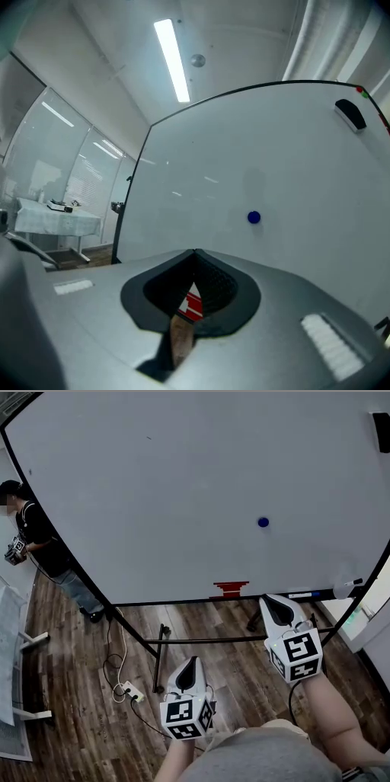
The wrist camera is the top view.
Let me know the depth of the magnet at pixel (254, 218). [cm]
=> Approx. 26.0 centimeters
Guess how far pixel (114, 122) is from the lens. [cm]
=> Approx. 199.4 centimeters
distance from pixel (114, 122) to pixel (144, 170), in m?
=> Approx. 2.546 meters
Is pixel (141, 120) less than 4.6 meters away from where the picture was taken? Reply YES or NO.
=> YES
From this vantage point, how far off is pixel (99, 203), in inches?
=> Approx. 80.7 inches
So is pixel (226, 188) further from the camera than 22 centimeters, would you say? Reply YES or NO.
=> YES
